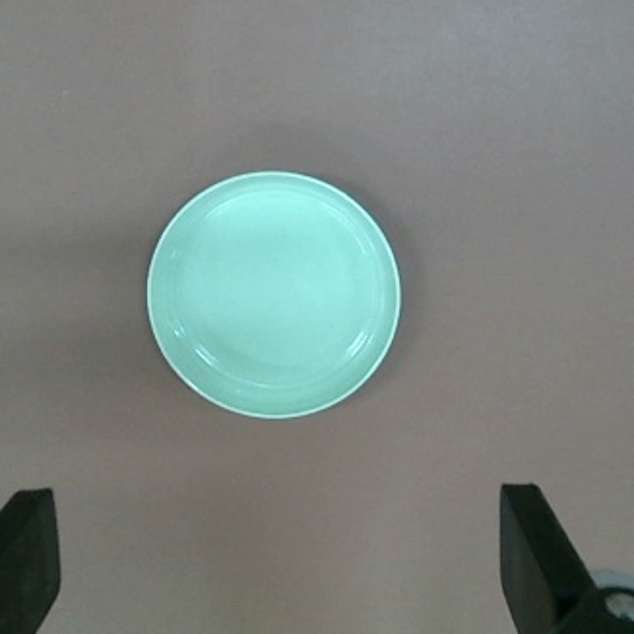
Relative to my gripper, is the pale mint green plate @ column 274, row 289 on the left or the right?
left

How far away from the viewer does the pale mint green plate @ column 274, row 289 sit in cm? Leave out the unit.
60.9

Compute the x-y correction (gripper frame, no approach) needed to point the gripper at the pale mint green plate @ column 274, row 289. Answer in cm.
2.9 left, 4.3 down

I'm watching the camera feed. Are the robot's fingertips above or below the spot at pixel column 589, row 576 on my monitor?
above

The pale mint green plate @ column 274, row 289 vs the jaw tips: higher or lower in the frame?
higher

